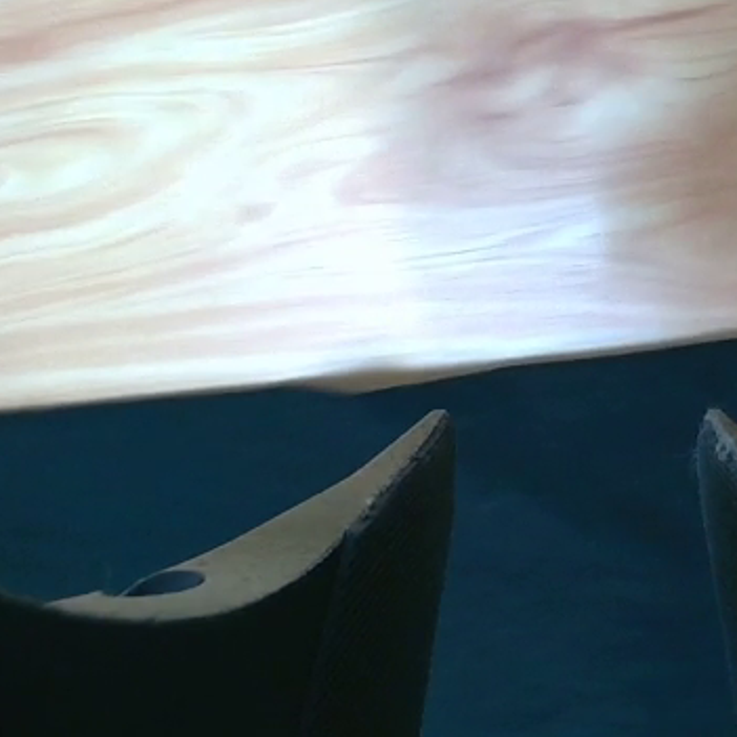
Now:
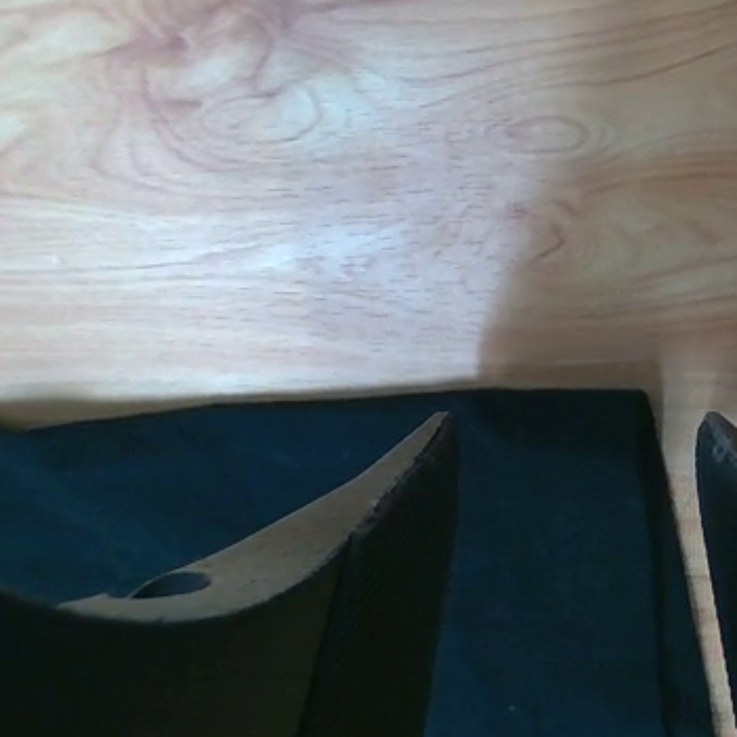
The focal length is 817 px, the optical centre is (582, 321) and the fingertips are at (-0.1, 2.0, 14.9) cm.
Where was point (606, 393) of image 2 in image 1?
out of view
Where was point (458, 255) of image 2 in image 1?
[719, 222]
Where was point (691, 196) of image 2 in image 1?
out of view
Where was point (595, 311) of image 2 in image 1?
out of view
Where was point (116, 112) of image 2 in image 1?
[448, 128]
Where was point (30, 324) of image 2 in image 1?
[366, 307]
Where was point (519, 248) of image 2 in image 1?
out of view
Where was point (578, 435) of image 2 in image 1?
out of view
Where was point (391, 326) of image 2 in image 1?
[662, 288]
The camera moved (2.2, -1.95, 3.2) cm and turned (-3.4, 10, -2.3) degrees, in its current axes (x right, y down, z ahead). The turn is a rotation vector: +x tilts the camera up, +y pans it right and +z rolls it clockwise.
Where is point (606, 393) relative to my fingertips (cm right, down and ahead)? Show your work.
Same point in image 1: out of view, so can't triangulate
Depth ≈ 15.3 cm
Right of the camera = (x − centre x) × depth / focal length = (606 − 582) × 15.3 / 817 = 0.4 cm
Down from the camera = (y − centre y) × depth / focal length = (393 − 321) × 15.3 / 817 = 1.3 cm
From the fingertips = (right, down, depth) − fingertips = (0.4, 1.3, 15.3) − (-0.1, 2.0, 14.9) = (0.5, -0.7, 0.4) cm
Between the fingers? maybe
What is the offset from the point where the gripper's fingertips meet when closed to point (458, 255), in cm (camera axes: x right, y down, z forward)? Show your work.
Same point in image 1: (719, 222)
Lens distortion: small
Without the rotation = (719, 222) rotated by (3.4, -10, 2.3) degrees = (581, 177)
Parallax in x = 581 − 458 = 123 px
Pixels from centre = 581 − 582 = -1 px
Depth = (focal length × move right − pixels from centre × move ahead) / parallax = (817 × 2.2 − (-1) × 3.2) / 123 = (1797.4 − (-3.2)) / 123 = 1800.6 / 123 = 14.6 cm
Right of the camera = (x − centre x) × depth / focal length = (458 − 582) × 14.6 / 817 = -2.2 cm
Down from the camera = (y − centre y) × depth / focal length = (255 − 321) × 14.6 / 817 = -1.2 cm
From the fingertips = (right, down, depth) − fingertips = (-2.2, -1.2, 14.6) − (-0.1, 2.0, 14.9) = (-2.1, -3.2, -0.3) cm
Between the fingers? no
